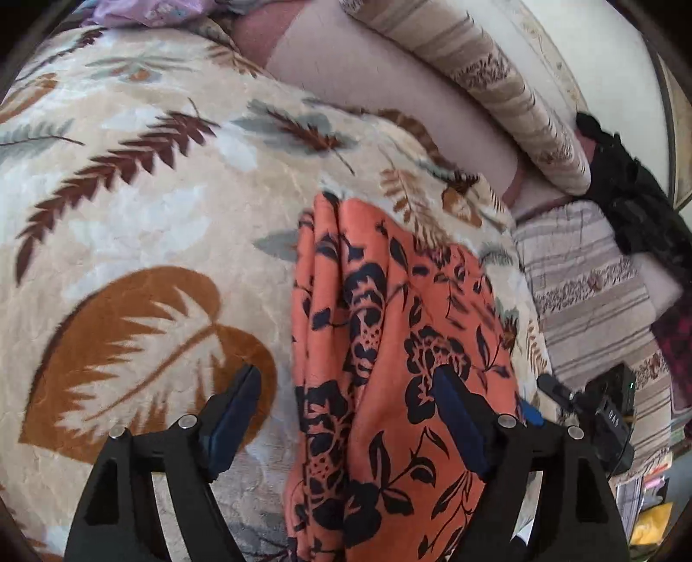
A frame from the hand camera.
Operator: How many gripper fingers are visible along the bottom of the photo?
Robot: Two gripper fingers are visible along the bottom of the photo.
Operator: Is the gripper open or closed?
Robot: The gripper is open.
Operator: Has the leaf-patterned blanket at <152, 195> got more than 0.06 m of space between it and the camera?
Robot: yes
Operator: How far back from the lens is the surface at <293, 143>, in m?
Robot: 0.244 m
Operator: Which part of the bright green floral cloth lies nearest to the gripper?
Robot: The floral cloth near the gripper is not green; it is orange-red with a dark pattern.
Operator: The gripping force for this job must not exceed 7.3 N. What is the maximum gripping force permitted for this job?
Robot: The maximum permitted gripping force is 7.3 N.
